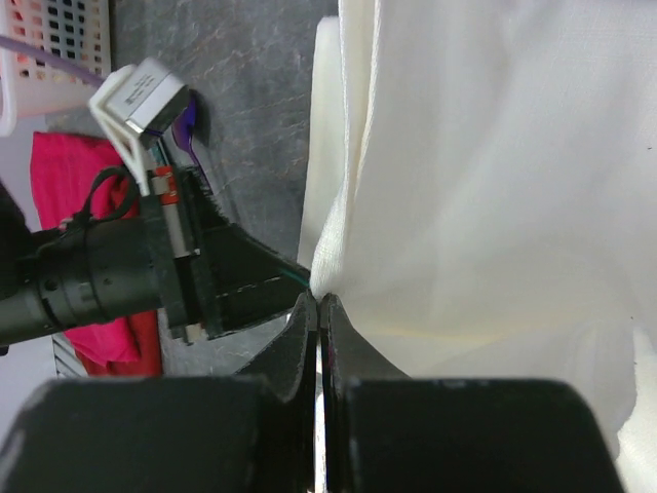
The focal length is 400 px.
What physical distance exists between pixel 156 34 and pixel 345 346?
0.38m

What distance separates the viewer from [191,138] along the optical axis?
1.160 ft

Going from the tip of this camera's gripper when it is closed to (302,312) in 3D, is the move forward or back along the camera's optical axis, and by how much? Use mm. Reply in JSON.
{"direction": "back", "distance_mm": 28}

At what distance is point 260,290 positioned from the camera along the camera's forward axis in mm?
246

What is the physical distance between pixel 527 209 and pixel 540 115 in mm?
45

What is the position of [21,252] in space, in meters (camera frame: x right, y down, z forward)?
(-0.149, 0.002, 0.193)

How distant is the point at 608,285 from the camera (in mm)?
184

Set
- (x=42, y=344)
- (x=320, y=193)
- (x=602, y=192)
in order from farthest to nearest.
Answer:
(x=42, y=344)
(x=320, y=193)
(x=602, y=192)

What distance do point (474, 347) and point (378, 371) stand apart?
0.543 ft

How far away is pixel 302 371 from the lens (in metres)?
0.08

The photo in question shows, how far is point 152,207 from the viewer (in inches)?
8.15

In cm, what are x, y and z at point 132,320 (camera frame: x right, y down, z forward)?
(-21.4, 8.1, 44.0)

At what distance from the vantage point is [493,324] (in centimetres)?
21.8

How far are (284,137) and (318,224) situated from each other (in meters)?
0.07

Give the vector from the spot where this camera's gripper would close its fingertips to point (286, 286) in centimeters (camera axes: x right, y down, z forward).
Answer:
(-2.3, 0.4, 10.5)

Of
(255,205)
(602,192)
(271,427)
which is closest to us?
(271,427)

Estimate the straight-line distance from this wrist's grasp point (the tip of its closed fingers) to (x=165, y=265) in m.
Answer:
0.10

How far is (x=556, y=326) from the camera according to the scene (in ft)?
0.66

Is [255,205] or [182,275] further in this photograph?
[255,205]

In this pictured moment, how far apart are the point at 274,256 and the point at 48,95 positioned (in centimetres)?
28.3

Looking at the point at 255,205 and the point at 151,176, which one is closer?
the point at 151,176

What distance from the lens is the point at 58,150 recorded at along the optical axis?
1.541 feet

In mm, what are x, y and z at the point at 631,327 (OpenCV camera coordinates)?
(137, 36, 178)

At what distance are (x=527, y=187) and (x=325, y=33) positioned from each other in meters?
0.15

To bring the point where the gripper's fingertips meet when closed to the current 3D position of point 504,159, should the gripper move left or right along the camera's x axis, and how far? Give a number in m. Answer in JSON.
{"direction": "right", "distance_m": 0.091}

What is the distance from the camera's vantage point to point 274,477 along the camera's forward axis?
0.146 ft

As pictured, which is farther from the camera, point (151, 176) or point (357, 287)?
point (151, 176)
